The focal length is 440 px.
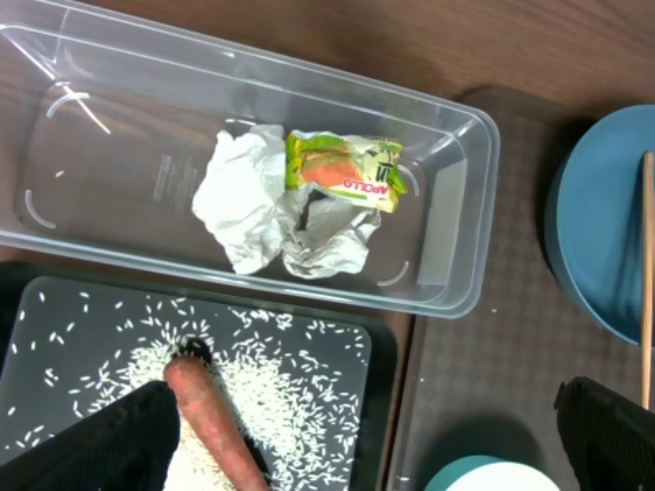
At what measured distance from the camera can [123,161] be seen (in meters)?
0.337

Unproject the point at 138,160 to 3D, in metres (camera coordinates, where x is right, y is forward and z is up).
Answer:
(-0.138, 0.339, 0.063)

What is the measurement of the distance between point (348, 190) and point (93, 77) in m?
0.198

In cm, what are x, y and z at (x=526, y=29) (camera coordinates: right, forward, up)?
(18.4, 39.4, 20.0)

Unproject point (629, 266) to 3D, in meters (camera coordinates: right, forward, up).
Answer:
(0.275, 0.380, -0.019)

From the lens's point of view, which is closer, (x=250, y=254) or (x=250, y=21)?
(x=250, y=254)

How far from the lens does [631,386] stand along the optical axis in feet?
1.216

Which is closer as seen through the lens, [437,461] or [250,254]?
[250,254]

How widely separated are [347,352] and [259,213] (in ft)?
0.415

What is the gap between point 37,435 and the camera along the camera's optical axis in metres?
0.311

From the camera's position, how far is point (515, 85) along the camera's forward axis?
387 millimetres

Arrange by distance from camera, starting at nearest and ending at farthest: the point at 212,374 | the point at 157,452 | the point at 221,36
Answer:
the point at 157,452, the point at 212,374, the point at 221,36

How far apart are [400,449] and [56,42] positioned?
1.193 ft

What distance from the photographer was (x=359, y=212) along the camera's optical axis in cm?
32.0

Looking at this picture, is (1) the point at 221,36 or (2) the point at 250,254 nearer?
(2) the point at 250,254

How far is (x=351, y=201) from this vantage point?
0.320 metres

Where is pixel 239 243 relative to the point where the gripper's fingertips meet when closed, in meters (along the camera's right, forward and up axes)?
(-0.066, 0.211, 0.035)

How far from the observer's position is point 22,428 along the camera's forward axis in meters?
0.310

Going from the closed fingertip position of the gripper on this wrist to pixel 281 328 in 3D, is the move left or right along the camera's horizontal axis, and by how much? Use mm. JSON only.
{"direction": "left", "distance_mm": 41}

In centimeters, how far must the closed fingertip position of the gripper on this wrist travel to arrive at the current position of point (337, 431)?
26.4

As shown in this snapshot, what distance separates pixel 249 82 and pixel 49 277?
192mm

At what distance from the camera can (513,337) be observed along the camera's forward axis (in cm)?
36.1

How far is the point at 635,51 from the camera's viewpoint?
1.339 feet

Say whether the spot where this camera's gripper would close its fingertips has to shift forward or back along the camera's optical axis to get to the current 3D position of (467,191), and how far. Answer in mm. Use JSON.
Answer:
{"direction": "forward", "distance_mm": 194}

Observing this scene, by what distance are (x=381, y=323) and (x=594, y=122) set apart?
27.2cm

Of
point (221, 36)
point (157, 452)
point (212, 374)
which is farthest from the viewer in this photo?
point (221, 36)

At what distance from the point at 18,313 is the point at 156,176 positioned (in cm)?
12.9
